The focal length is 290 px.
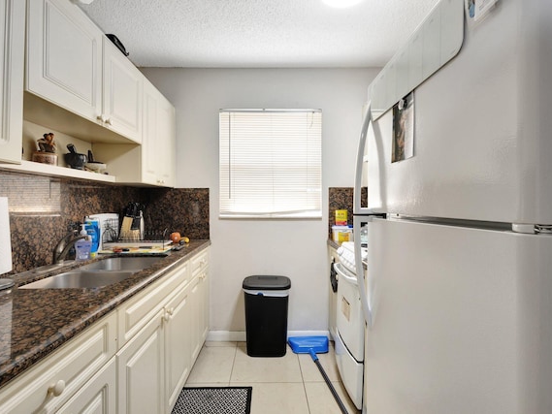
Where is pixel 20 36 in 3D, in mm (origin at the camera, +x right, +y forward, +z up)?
(-919, 1030, 615)

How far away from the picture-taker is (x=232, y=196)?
2.76 meters

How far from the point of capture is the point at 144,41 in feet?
7.48

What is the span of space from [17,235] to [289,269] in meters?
1.99

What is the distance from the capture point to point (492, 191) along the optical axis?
0.53 meters

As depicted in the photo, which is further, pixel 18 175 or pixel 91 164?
pixel 91 164

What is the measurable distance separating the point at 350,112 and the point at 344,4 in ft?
3.48

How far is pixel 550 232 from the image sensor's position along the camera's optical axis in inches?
17.8

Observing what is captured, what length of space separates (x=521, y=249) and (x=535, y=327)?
0.38 ft

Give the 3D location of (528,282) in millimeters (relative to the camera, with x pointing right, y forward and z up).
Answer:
(383, 458, -115)

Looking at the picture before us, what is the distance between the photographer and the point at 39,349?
0.64 meters

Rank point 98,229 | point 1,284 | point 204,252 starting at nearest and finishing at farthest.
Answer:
point 1,284, point 98,229, point 204,252

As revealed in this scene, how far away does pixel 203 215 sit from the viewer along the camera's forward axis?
2754mm

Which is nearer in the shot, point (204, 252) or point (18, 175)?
point (18, 175)

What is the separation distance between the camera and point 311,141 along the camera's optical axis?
109 inches

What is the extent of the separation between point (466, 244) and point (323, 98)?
8.07 ft

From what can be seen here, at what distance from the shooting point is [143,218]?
2.62 metres

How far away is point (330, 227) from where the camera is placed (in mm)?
2792

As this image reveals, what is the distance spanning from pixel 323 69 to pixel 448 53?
235 centimetres

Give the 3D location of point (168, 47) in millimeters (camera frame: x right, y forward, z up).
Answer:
(-881, 2368, 1305)

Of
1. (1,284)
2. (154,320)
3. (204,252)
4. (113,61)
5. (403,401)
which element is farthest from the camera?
(204,252)

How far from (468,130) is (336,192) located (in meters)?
2.23

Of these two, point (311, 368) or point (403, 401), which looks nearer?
point (403, 401)
